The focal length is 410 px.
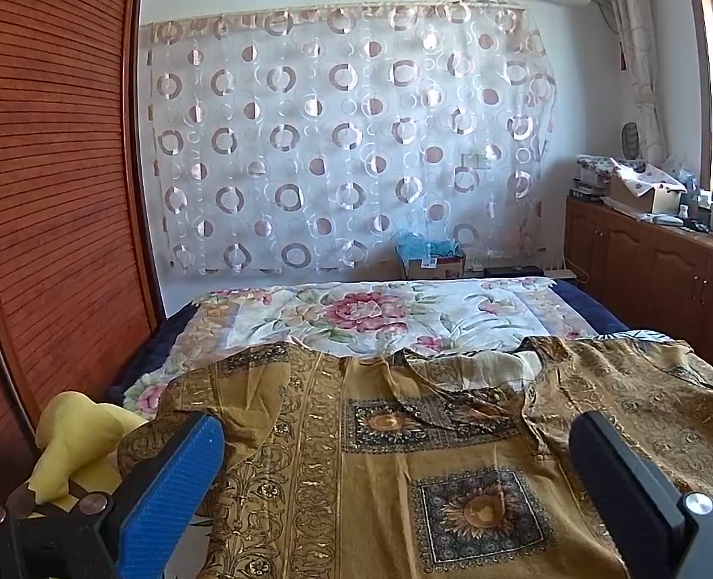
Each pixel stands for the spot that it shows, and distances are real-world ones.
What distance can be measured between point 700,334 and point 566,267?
3.361 ft

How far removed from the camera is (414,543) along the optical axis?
9.94 inches

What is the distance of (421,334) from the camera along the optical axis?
3.537 feet

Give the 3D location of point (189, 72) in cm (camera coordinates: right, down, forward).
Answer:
(-84.9, -107.3, 176.0)

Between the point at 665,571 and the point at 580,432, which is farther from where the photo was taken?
the point at 580,432

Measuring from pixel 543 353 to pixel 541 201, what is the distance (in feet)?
5.88

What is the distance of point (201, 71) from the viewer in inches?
69.42

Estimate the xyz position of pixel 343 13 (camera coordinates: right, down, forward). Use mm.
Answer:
(-95, -1334, 1698)

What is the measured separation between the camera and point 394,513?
0.923ft

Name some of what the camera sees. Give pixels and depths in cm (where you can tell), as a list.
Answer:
- yellow garment [76, 448]: 42.2 cm
- tall slatted wooden wardrobe [3, 186]
- floral quilt [379, 314]: 121.1 cm
- mustard-gold shirt [406, 495]: 29.8 cm

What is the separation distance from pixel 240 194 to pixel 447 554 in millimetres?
1967

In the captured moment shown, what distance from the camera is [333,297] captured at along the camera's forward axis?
134.1 centimetres

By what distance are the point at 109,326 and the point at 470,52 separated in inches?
75.19

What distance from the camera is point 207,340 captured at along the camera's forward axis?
1062 mm

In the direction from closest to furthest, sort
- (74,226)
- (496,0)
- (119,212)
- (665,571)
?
1. (665,571)
2. (74,226)
3. (119,212)
4. (496,0)

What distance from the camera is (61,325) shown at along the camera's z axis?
30.02 inches

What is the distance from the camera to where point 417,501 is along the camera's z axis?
0.29m

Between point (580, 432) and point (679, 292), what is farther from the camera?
point (679, 292)
